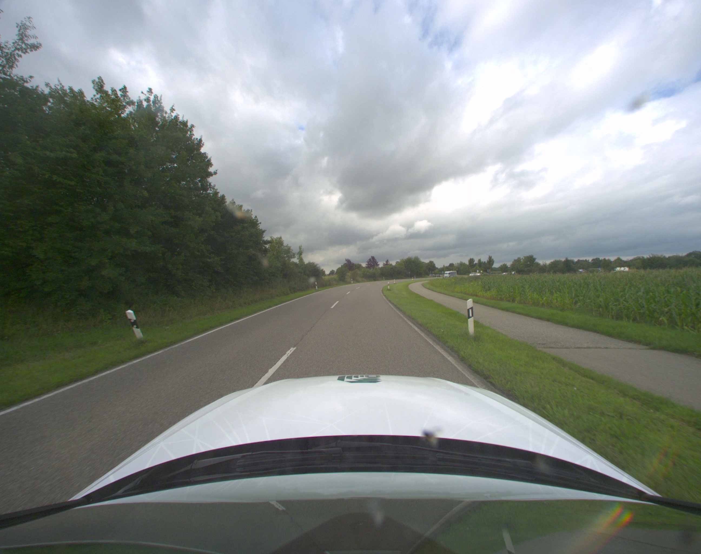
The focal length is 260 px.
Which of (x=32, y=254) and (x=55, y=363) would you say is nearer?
(x=55, y=363)

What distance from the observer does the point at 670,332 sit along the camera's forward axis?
6795 mm

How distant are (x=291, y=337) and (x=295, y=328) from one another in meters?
1.28

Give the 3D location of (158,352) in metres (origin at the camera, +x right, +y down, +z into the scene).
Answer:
(-4.62, 1.77, 6.13)

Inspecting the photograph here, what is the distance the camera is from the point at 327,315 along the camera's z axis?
11073mm

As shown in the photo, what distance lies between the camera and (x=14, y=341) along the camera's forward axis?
7.43 m

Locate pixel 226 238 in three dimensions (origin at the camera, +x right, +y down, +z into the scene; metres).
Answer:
(-8.46, -2.35, 17.17)

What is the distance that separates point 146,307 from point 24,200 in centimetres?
543

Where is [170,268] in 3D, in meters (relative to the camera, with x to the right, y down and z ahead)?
(-10.24, -0.40, 14.54)

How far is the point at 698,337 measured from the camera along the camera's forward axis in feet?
20.7

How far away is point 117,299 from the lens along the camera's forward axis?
1165cm

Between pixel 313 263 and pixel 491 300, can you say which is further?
pixel 313 263

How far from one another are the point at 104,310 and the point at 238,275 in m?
10.9

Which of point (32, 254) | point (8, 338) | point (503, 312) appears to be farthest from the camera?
point (503, 312)

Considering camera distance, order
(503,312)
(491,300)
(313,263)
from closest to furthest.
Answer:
1. (503,312)
2. (491,300)
3. (313,263)

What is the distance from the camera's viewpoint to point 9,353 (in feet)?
20.2

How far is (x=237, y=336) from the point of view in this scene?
7.40 m

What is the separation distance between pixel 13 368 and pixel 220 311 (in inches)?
336

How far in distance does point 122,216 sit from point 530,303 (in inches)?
764

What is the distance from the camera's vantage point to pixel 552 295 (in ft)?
42.2

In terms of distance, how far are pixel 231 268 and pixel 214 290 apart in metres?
1.86

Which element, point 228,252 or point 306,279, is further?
point 306,279

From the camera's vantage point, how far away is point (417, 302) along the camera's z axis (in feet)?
55.0
